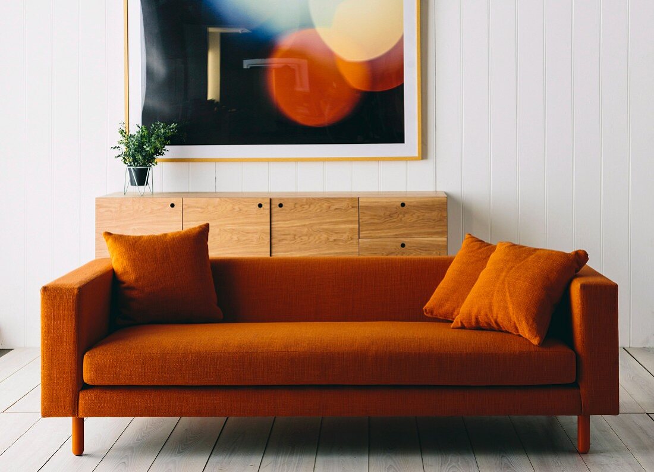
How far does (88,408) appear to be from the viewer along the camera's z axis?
2.68 m

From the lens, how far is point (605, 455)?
2.71 meters

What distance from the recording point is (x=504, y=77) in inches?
167

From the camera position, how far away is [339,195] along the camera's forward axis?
3.99 meters

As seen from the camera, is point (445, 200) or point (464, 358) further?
point (445, 200)

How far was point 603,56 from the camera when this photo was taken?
13.8 feet

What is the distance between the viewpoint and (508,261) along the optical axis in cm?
293

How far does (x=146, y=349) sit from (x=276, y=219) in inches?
54.1

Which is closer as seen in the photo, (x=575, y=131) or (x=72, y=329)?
(x=72, y=329)

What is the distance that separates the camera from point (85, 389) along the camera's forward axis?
270 cm

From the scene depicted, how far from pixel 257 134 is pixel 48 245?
140 cm

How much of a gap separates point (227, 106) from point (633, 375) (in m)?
2.59

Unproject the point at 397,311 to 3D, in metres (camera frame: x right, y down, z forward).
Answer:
(0.31, 0.33, 3.28)

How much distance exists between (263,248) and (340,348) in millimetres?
1352

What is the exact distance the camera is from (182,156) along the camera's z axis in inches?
170

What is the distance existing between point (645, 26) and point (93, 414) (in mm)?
3492

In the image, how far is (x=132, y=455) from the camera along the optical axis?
9.03 feet

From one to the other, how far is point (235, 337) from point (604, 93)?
105 inches

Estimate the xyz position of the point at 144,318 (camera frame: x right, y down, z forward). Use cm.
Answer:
(-74, 34, 304)

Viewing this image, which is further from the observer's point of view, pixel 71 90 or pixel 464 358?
pixel 71 90

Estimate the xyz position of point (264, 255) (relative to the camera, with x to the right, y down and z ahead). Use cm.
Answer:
(-33, 10, 395)
